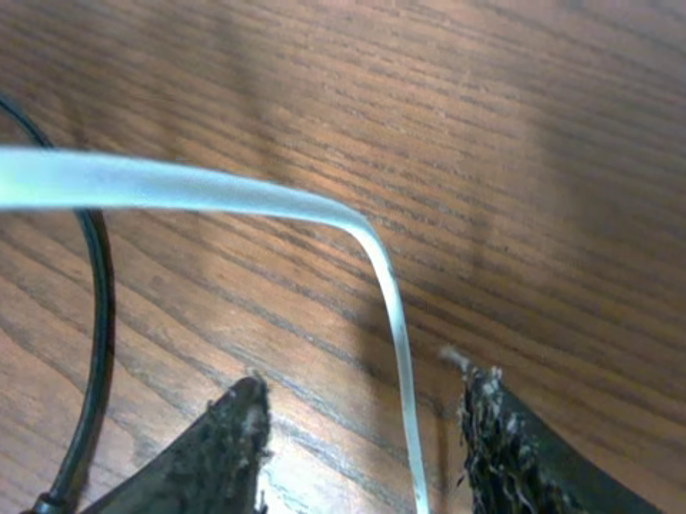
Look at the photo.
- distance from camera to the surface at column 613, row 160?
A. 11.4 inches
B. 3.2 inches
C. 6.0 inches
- C. 6.0 inches
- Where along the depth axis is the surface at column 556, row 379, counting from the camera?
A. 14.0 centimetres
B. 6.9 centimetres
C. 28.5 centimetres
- A. 14.0 centimetres
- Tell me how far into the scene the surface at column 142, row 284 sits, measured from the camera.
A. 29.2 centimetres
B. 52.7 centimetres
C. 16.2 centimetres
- C. 16.2 centimetres
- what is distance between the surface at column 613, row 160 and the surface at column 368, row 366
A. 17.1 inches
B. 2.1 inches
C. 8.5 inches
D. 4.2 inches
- D. 4.2 inches
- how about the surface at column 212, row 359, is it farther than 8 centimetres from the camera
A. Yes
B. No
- A. Yes
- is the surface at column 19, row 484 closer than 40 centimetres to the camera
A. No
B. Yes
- B. Yes
